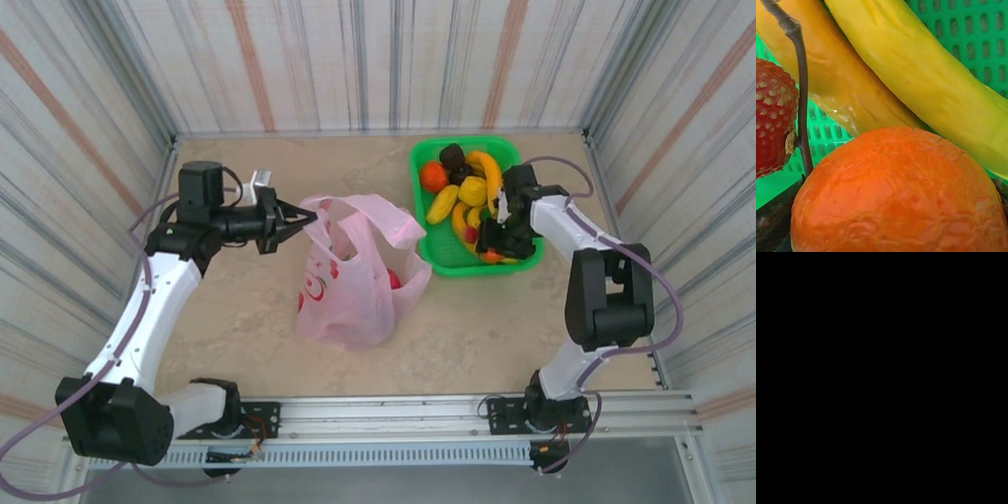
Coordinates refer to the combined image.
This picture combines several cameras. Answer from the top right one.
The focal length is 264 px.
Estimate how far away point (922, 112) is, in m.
0.101
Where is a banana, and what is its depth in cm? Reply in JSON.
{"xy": [934, 71], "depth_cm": 9.3}
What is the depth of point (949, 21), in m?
0.119
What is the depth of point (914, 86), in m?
0.096
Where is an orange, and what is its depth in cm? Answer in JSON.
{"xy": [900, 200], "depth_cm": 6.1}
